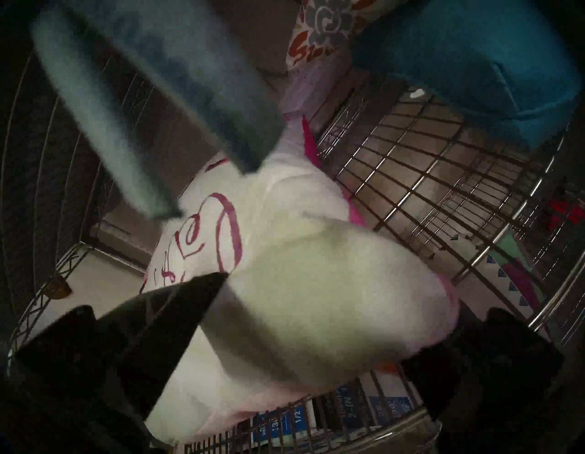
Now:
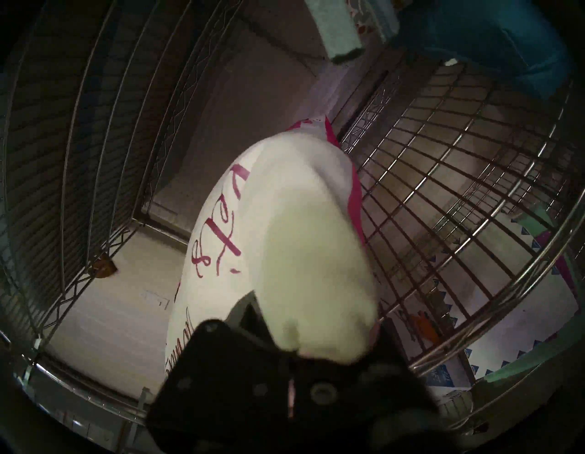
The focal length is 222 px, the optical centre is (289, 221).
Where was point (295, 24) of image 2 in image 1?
[257, 37]
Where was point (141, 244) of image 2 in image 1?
[96, 266]
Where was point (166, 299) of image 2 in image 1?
hidden
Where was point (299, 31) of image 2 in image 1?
[261, 45]
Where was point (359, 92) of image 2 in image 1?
[323, 112]
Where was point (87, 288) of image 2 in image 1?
[46, 308]
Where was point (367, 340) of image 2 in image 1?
on the gripper
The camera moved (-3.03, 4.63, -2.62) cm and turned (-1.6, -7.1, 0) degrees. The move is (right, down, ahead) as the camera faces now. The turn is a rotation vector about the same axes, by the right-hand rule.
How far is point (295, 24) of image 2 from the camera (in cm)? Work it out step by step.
In image 1: (257, 37)
Lens distortion: too large to triangulate
Depth by eye ≈ 47.7 cm
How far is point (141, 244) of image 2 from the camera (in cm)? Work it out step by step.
In image 1: (96, 266)
Lens distortion: too large to triangulate
Depth by eye ≈ 70.9 cm
